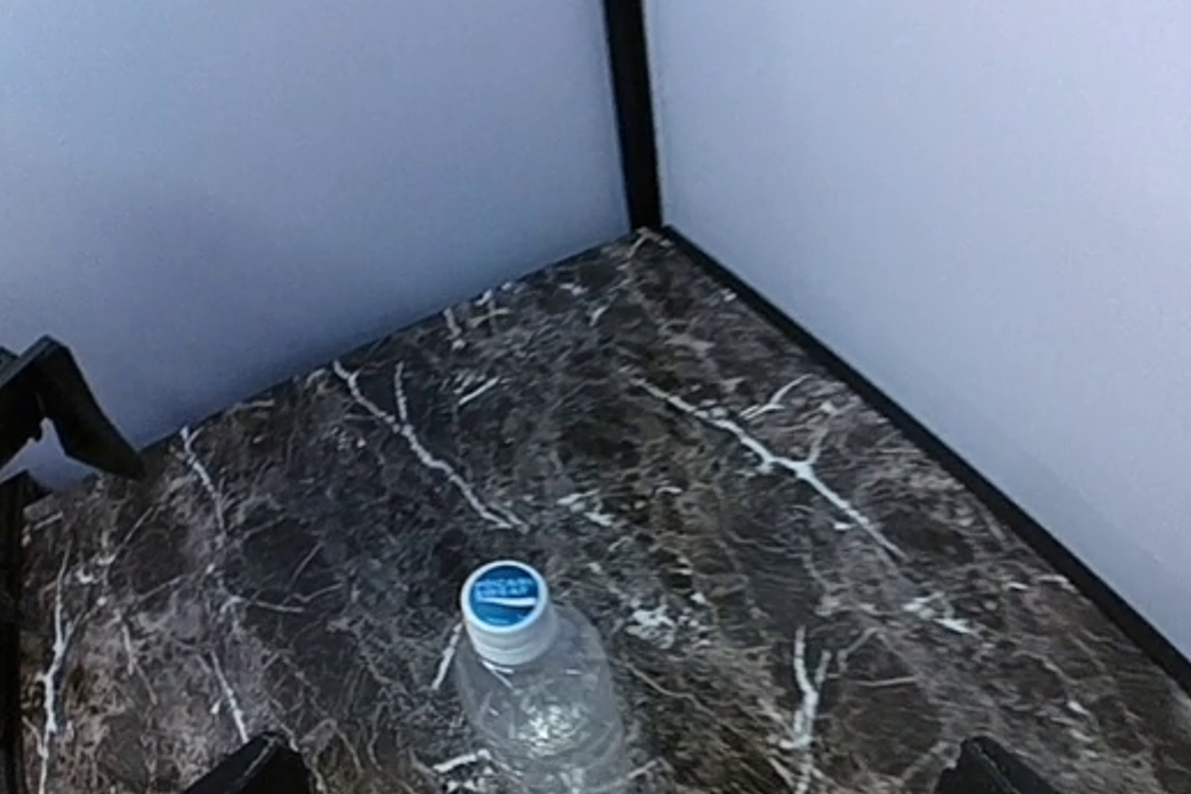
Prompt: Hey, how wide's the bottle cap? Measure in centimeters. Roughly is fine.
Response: 3

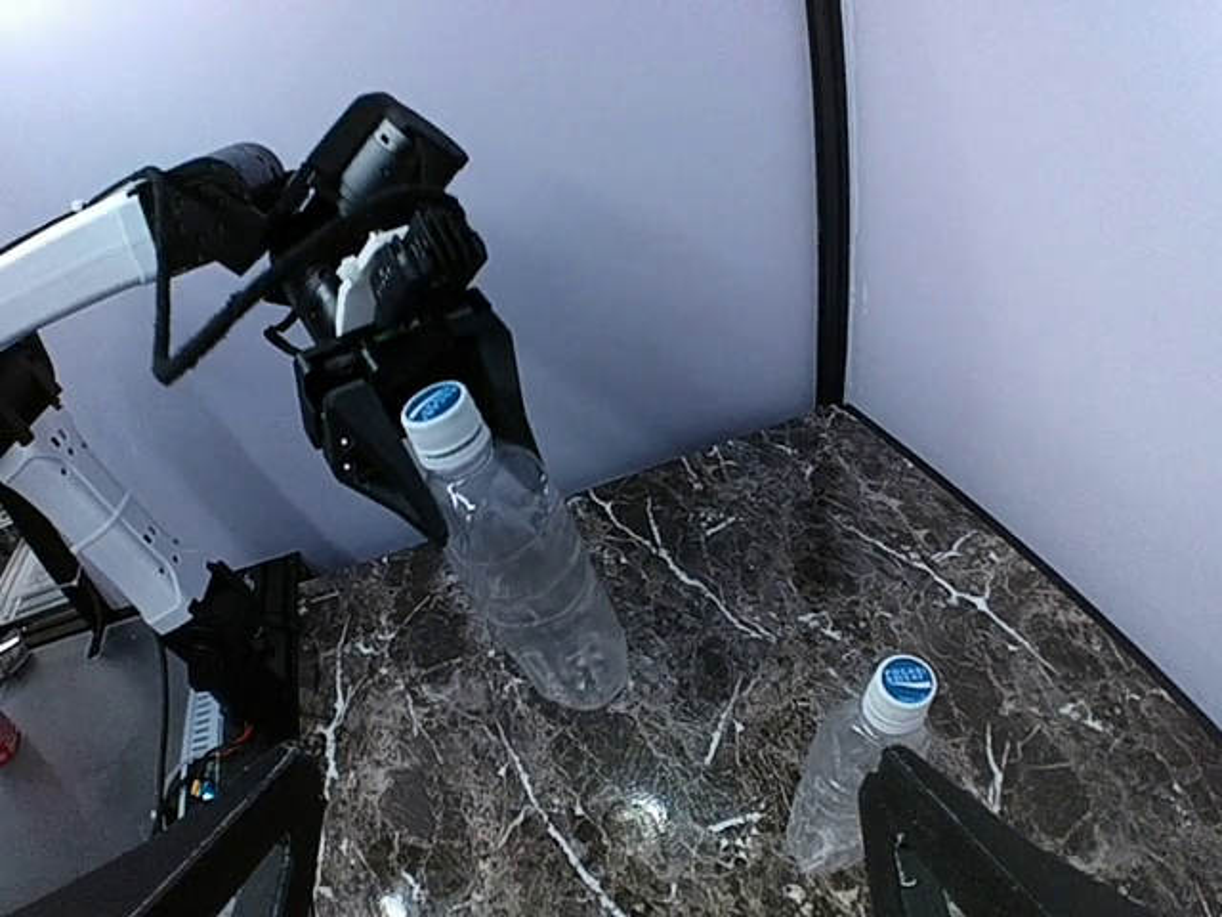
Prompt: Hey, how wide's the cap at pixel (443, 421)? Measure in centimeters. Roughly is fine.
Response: 3

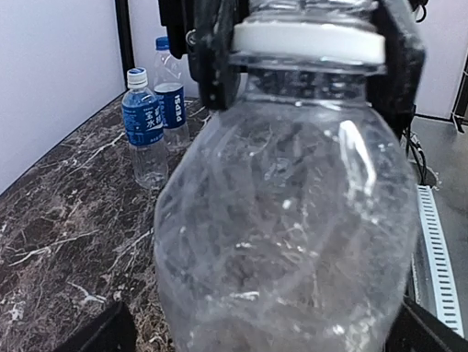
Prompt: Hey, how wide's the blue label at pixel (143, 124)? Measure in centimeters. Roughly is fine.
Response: 6

